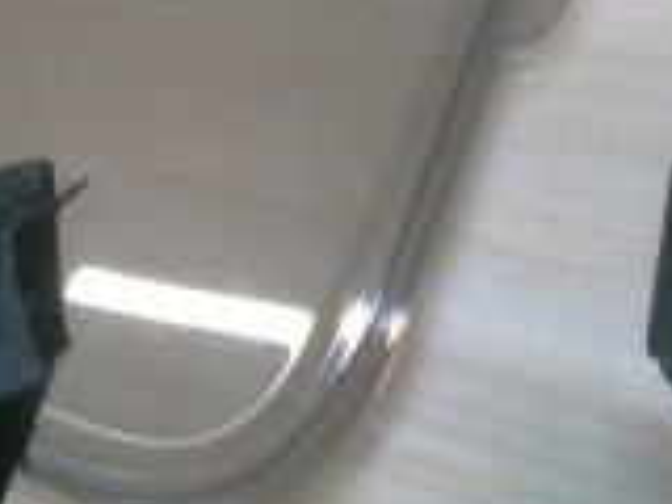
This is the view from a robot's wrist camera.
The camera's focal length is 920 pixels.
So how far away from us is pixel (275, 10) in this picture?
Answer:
About 7.3 in
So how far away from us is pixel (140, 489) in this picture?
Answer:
About 5.9 in
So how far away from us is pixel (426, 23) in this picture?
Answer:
About 6.9 in
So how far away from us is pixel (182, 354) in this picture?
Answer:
About 6.3 in
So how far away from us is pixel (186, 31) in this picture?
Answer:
About 7.5 in
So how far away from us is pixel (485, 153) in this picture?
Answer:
About 6.3 in
